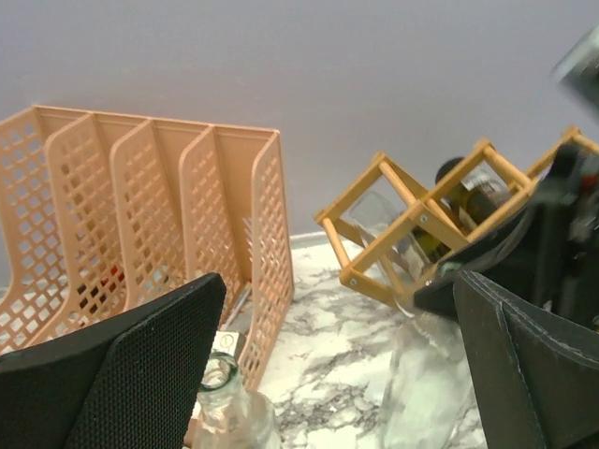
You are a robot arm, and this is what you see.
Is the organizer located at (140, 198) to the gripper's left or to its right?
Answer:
left
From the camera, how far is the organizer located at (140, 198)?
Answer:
roughly 48.7 cm
